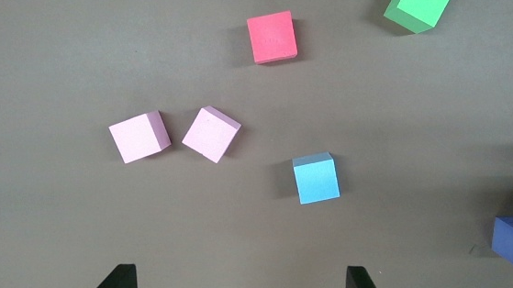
Question: For an arm entering from the right edge of the camera's view, which of the blue block at column 314, row 171 or the purple block at column 141, row 137 is first in line?
Answer: the blue block

Question: Turned a quarter turn counterclockwise, would the purple block at column 141, row 137 sit above the blue block at column 314, row 171 in the picture?
Answer: no

